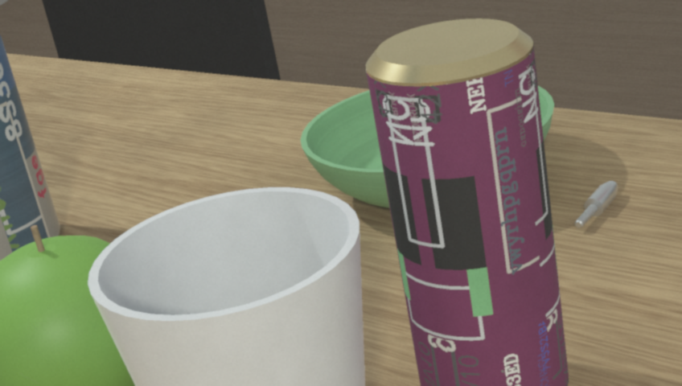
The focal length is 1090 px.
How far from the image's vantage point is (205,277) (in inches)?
14.59

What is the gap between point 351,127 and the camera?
601 millimetres

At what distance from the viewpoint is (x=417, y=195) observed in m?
0.341

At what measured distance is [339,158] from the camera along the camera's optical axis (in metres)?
0.584

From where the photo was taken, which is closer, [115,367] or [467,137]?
[467,137]

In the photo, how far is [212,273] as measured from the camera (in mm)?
371

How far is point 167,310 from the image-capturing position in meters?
0.363

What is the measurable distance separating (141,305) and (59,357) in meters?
0.054

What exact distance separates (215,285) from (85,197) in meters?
0.290

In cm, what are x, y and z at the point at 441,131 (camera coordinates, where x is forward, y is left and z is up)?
(32.7, -3.0, 1.8)

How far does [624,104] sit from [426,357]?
2394 mm

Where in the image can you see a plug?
(597, 202)

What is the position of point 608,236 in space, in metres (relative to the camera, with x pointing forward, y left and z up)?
(0.488, -0.120, -0.020)

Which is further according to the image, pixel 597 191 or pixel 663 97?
pixel 663 97

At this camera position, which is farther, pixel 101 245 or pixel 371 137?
pixel 371 137

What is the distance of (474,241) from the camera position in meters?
0.342

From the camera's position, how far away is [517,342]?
1.175ft

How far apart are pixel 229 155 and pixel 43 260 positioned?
0.874 feet
